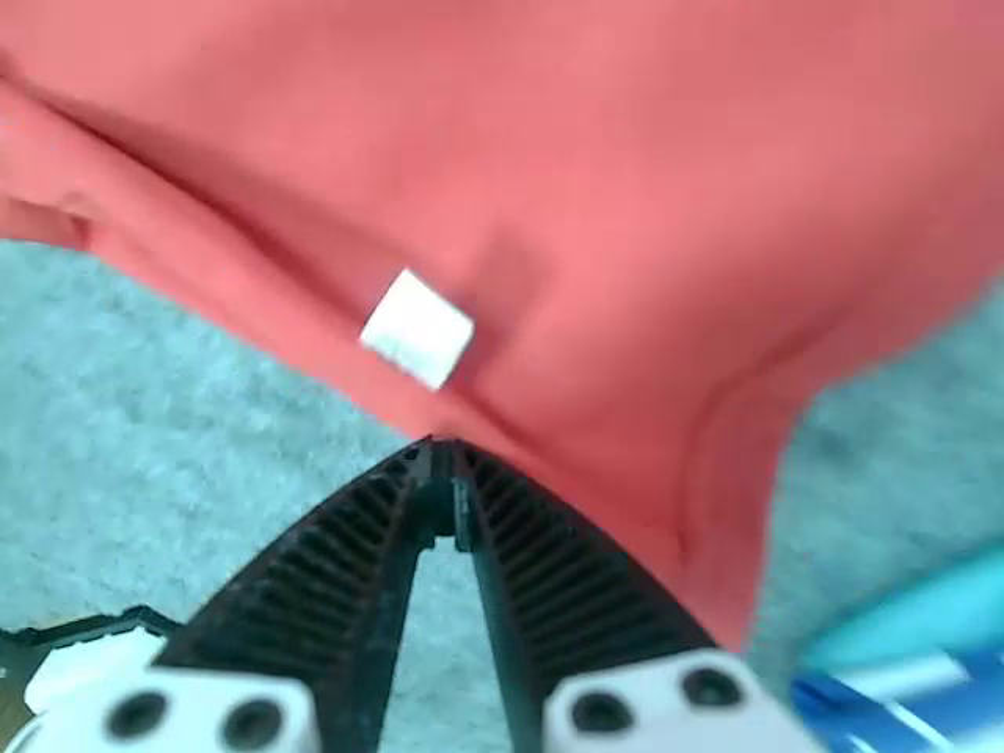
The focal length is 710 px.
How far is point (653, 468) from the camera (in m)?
0.152
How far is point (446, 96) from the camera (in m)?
0.117
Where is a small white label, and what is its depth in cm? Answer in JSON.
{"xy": [416, 328], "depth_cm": 13.8}
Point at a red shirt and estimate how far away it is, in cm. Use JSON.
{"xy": [628, 203], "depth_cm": 12.2}
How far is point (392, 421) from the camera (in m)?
0.156
